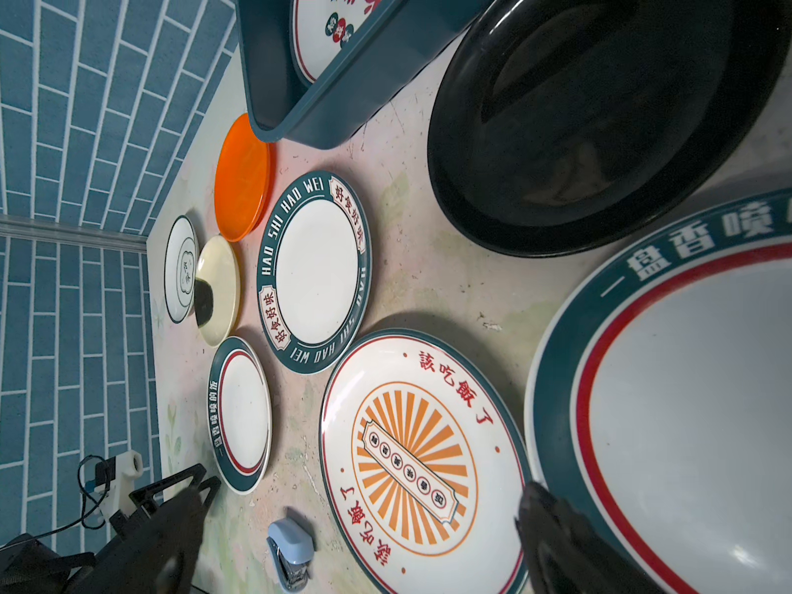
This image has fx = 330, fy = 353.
Pushing the dark teal plastic bin at (315,114) to the black plate at (596,106) moves it, in depth from the camera, closer
To sit at the horizontal centre of the frame, the black plate at (596,106) should move left.
Horizontal move in the image needed to bring the teal-rimmed plate at (239,401) to the black plate at (596,106): right.
to line up with the gripper, the dark teal plastic bin at (315,114) should go in the frame to the right.
Sliding the black plate at (596,106) over to the lettered plate at (312,263) would move it in the image in this vertical direction: down.
If the lettered plate at (312,263) were picked up and set down at the black plate at (596,106), it would have traveled across the image to the right.
